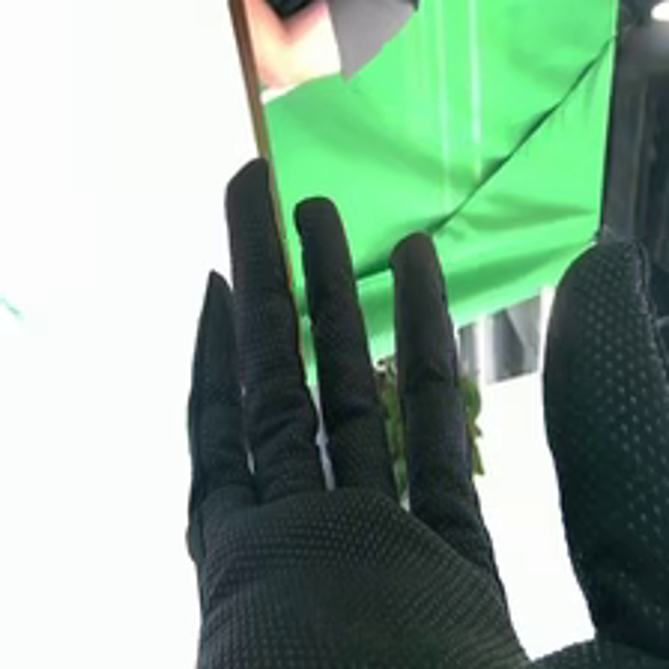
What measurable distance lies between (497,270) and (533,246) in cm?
14.9

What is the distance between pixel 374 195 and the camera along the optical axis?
55.14 inches

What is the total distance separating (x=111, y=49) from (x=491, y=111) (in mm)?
1347

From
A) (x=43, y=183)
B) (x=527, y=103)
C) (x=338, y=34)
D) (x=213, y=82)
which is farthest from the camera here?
(x=527, y=103)

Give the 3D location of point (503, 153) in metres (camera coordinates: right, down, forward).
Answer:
(0.645, -0.391, 1.308)

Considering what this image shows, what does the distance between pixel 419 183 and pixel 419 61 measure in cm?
25.8

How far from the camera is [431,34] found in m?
1.24

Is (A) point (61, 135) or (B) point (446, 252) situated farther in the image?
(B) point (446, 252)

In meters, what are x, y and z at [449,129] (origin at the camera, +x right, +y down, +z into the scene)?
(0.435, -0.443, 1.310)

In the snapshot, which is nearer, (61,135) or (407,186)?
(61,135)

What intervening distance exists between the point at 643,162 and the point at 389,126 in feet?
6.24

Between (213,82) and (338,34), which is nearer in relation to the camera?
(213,82)

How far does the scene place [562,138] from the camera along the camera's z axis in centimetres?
127.5

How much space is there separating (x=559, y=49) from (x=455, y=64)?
36.3 centimetres

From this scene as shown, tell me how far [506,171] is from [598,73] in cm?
34.8

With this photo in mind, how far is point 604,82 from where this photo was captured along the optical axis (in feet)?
3.98

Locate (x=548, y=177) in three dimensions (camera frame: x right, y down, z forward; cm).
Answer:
(82.7, -34.2, 131.8)

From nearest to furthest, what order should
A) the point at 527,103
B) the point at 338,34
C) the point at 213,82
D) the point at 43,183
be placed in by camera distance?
the point at 43,183 < the point at 213,82 < the point at 338,34 < the point at 527,103

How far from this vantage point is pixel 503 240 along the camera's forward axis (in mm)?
1391

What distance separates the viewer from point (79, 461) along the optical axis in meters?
0.16

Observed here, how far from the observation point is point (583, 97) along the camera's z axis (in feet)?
4.04

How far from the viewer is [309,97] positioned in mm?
1337

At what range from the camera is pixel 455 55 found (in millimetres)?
1248
